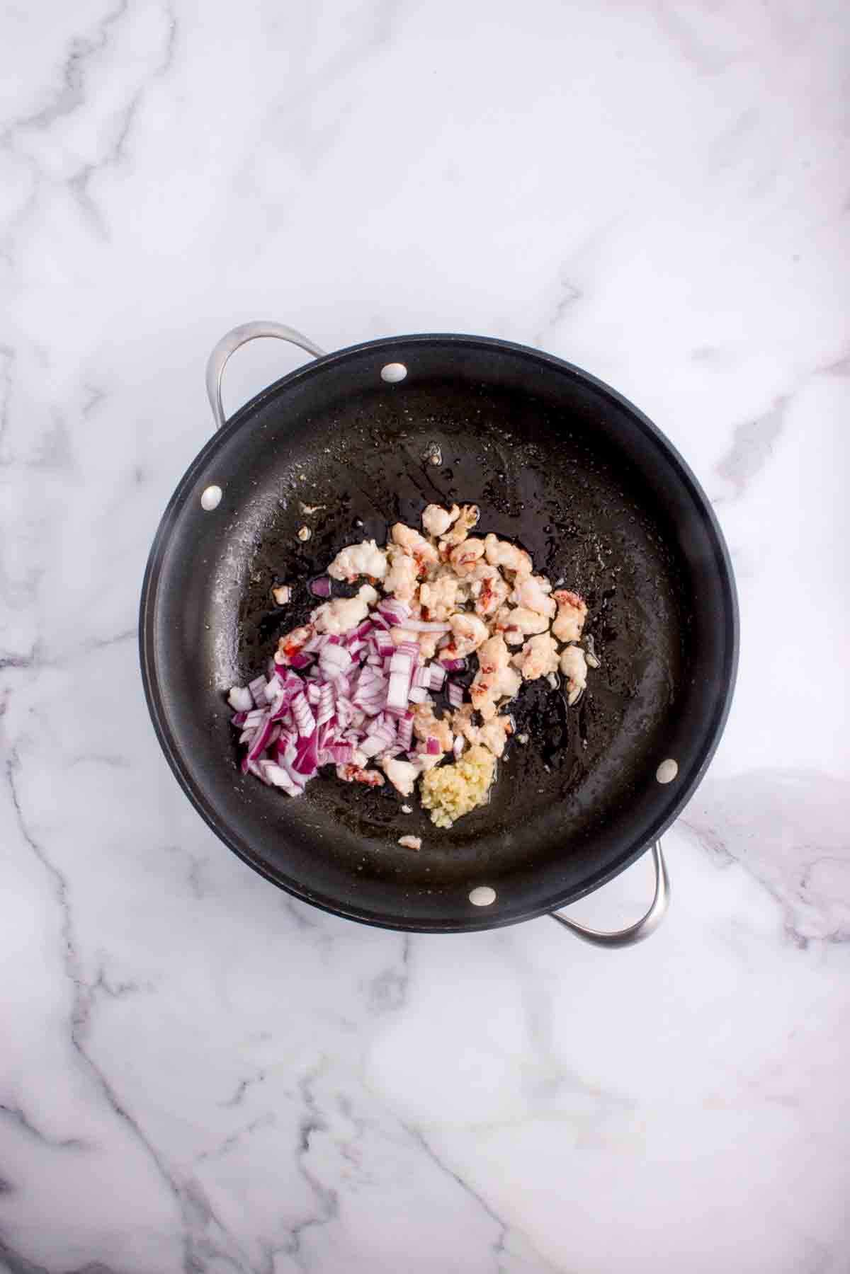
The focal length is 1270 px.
<question>Can you measure the pan's side handle at pixel (241,340) to the frying pan at pixel (523,496)?</question>
<answer>About 0.169 m apart.</answer>
<question>How wide is the frying pan at pixel (523,496) from the gripper's point of view?</question>
<answer>The frying pan at pixel (523,496): about 0.317 m.</answer>
<question>How far from the minced garlic at pixel (457,786) is the pan rim at pixel (236,837)?</question>
<answer>0.117 m</answer>
<question>Would the pan rim make it through a 0.2 m-wide passage? Answer yes or no.</question>
<answer>No.</answer>
